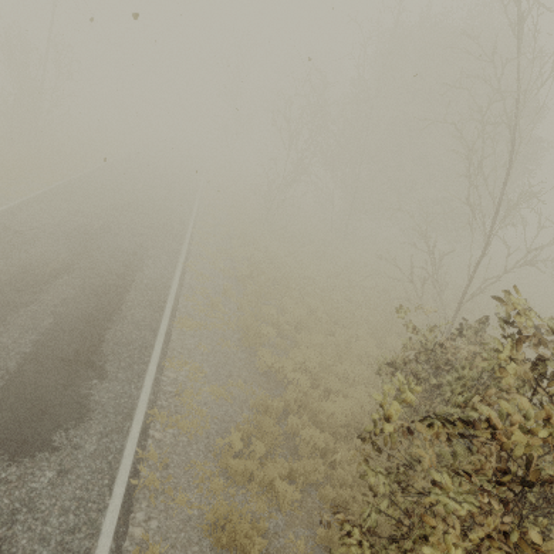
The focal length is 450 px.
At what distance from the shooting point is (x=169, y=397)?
9.95m

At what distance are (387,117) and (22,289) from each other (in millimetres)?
27902

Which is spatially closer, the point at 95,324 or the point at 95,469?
the point at 95,469

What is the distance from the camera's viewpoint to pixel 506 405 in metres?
3.47

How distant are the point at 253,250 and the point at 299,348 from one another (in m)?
8.31

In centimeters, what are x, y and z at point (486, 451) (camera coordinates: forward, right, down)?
(445, 193, 157)

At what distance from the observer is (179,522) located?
24.1 ft

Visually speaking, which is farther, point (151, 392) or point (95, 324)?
point (95, 324)

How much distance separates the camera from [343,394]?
37.8ft

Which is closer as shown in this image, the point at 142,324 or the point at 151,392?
the point at 151,392

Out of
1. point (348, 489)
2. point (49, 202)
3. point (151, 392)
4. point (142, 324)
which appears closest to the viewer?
point (348, 489)

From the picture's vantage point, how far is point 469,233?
1098 inches

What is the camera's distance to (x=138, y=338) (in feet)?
37.4

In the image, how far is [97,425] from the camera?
838cm

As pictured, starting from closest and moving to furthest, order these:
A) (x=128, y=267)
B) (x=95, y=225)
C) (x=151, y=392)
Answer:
(x=151, y=392)
(x=128, y=267)
(x=95, y=225)

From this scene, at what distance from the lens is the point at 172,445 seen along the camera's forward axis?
8735 mm

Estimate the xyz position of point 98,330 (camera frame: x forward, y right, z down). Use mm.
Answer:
(11180, -4288, 1217)

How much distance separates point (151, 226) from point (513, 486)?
729 inches

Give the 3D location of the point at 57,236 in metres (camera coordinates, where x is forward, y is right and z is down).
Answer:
(16.07, -7.80, -1.51)

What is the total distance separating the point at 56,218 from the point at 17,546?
14294 millimetres

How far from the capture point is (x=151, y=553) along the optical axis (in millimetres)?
6678
